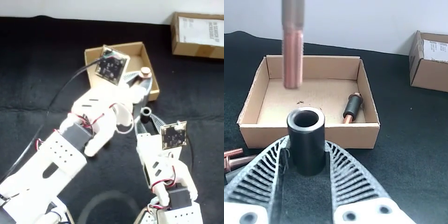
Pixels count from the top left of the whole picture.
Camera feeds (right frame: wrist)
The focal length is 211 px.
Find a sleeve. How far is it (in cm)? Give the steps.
Position in the image: (306, 158)
Endpoints: (289, 142), (324, 141)
Apparent span = sqrt((324 - 289)**2 + (142 - 141)**2) = 35 px
Physical span ~ 1.9 cm
Distance from the camera = focal length * physical span / apparent span = 211 * 1.9 / 35 = 11.5 cm
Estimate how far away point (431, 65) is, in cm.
32.1
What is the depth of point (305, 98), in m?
0.334
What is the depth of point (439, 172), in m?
0.238
